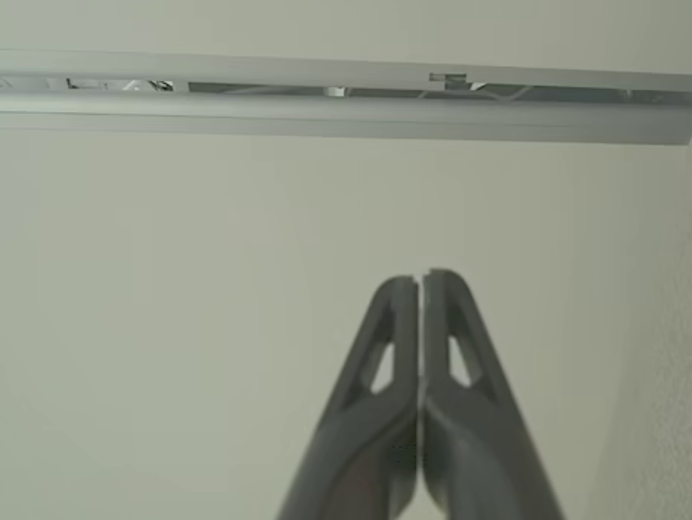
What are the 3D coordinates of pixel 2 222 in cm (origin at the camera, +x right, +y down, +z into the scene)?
(-37.6, -4.3, 82.6)

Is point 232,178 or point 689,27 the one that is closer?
point 689,27

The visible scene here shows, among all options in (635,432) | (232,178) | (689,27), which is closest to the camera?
(635,432)

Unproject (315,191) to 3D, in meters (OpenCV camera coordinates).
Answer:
(-0.035, -0.073, 0.765)

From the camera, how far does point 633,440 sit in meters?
0.453

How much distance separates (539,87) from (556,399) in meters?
0.451

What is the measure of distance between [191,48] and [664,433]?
1.747ft

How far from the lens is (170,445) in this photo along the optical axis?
1068 mm

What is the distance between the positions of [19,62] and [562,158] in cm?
53.4

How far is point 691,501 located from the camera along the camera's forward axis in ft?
1.119

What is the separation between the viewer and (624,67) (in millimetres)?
662

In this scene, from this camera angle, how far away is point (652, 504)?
40.3 centimetres

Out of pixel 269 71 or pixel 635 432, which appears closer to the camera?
pixel 635 432

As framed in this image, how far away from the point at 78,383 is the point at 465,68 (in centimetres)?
65.4

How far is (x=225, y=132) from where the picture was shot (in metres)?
0.729

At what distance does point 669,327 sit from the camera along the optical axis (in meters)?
0.394

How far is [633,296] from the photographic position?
0.819 meters

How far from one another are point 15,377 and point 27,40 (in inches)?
18.85

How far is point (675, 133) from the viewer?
69.4 centimetres

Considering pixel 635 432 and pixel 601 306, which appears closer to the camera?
pixel 635 432

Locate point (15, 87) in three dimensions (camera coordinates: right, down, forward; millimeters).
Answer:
(-323, -169, 729)

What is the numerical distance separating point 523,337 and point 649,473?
0.471 metres

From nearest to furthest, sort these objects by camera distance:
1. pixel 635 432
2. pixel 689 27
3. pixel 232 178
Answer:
1. pixel 635 432
2. pixel 689 27
3. pixel 232 178
